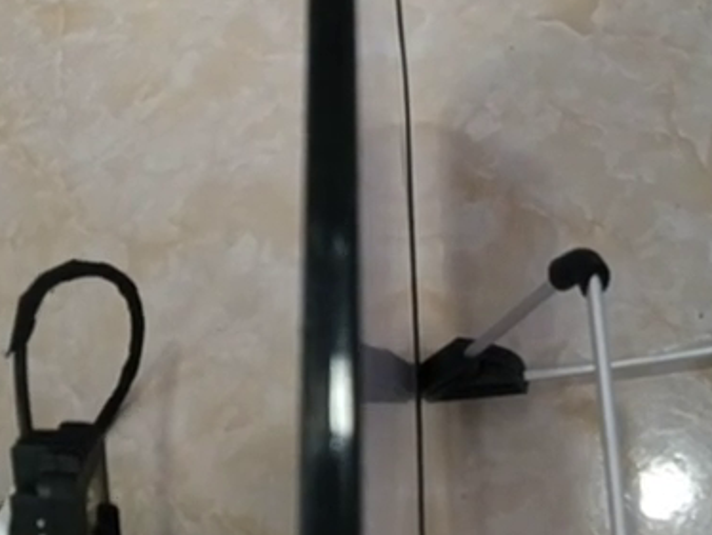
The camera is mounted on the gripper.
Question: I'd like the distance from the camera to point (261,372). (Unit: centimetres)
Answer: 44.6 centimetres.

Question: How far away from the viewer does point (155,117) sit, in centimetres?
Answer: 52.8 centimetres.

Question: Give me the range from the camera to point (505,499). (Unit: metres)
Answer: 0.391 metres.

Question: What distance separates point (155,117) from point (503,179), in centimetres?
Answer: 20.2 centimetres.

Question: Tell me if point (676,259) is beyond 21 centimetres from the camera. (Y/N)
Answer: Y.

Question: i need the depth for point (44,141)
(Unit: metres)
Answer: 0.547 metres.

